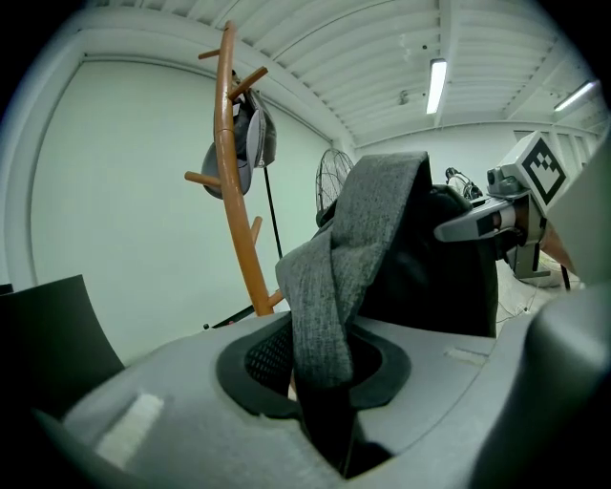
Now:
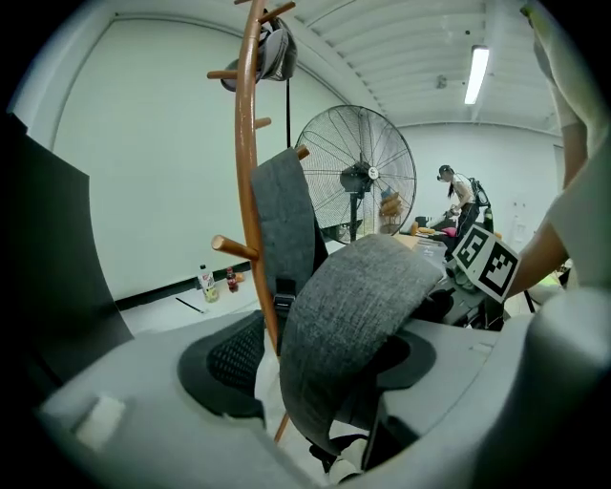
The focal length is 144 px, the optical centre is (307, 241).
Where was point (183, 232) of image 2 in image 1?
[180, 293]
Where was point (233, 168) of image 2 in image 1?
[218, 221]
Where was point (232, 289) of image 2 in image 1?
hidden
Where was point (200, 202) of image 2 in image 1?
[191, 261]
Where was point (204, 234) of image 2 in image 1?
[200, 291]
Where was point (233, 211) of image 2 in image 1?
[224, 264]
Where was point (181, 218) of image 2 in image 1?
[175, 280]
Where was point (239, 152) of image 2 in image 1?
[249, 284]
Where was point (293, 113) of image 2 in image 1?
hidden
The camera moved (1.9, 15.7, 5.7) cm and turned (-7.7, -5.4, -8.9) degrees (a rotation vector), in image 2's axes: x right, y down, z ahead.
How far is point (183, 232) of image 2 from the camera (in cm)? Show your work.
Same point in image 1: (180, 293)
Lens distortion: too large to triangulate
Depth ≈ 72.1 cm
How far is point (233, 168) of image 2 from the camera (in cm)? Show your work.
Same point in image 1: (218, 221)
Lens distortion: too large to triangulate
Depth ≈ 88.1 cm
